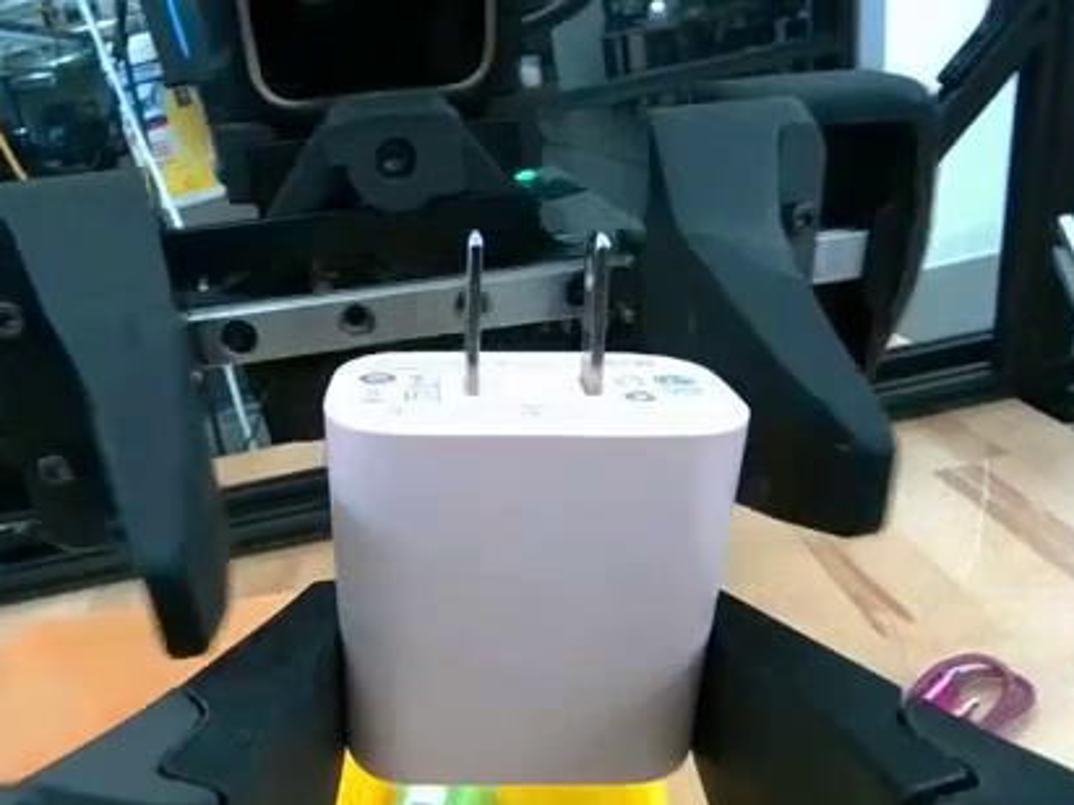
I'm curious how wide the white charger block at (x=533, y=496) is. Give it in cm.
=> 3.7 cm
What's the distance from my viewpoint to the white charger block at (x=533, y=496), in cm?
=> 7.5 cm
